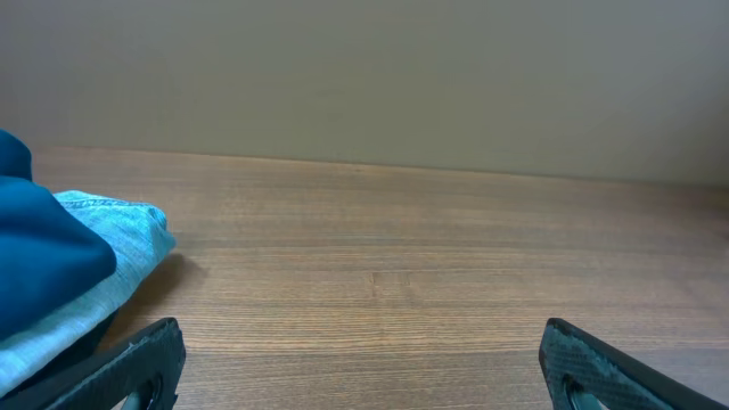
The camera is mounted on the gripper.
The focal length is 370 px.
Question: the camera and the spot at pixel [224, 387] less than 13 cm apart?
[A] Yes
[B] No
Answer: [B]

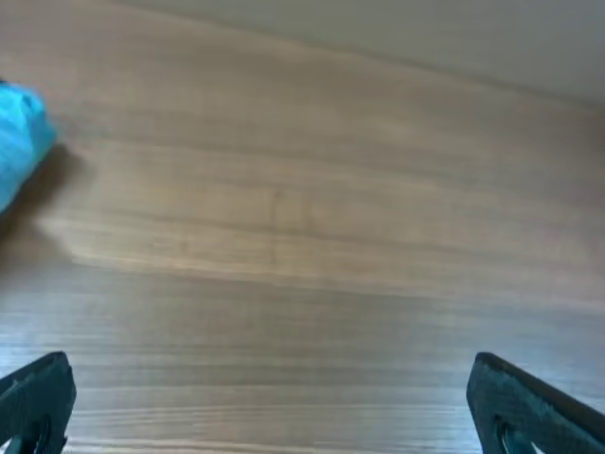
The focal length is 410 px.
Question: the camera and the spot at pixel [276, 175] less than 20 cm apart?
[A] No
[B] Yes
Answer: [A]

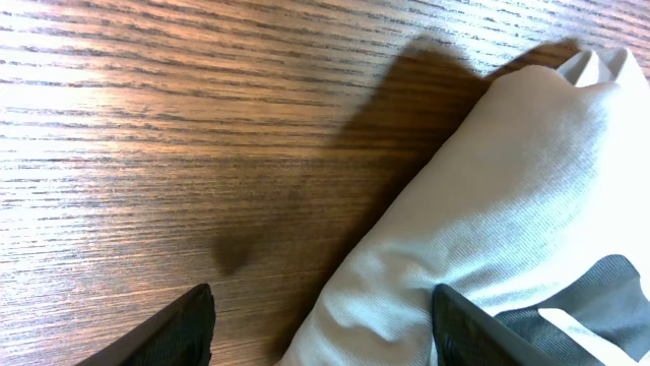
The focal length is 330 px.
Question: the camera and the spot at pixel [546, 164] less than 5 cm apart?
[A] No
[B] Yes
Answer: [A]

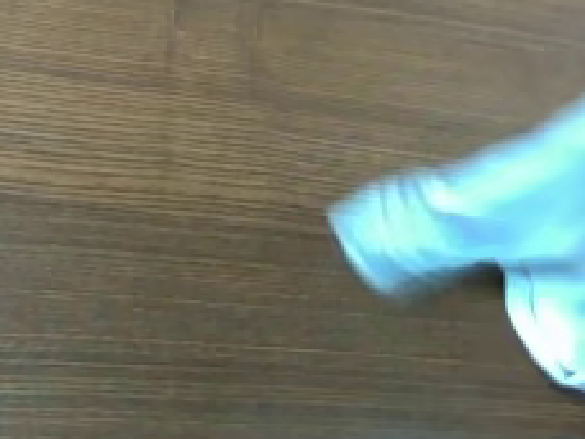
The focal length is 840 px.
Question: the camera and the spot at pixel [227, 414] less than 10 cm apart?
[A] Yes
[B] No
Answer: [B]

